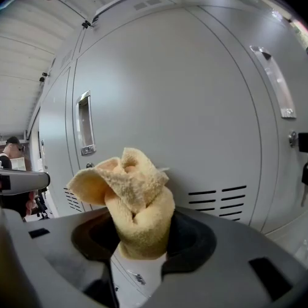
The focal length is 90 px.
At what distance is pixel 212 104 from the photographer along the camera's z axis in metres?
0.077

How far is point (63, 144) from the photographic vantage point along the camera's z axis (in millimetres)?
146

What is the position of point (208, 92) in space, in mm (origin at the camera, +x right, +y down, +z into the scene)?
(55, -60, 77)

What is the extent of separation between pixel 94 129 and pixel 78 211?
20.1 centimetres

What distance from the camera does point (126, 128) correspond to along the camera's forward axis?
10.3cm

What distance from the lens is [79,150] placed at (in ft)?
0.429

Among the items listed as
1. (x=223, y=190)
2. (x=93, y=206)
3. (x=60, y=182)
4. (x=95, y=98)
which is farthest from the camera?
(x=60, y=182)

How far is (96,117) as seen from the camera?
11.5 centimetres

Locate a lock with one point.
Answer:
(306,172)

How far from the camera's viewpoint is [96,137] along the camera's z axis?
0.117 meters

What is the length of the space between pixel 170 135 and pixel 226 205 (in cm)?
9.9

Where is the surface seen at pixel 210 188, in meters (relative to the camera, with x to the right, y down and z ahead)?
(0.058, 0.034, 0.085)

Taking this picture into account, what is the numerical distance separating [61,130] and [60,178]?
0.124 metres

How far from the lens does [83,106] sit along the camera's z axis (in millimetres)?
121

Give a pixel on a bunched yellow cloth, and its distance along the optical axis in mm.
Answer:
(130, 199), 58 mm

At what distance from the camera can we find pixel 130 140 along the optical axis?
0.338 feet

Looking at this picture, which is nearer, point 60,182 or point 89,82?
point 89,82

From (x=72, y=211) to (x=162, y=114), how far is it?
1.001ft

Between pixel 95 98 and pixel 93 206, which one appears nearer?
pixel 95 98
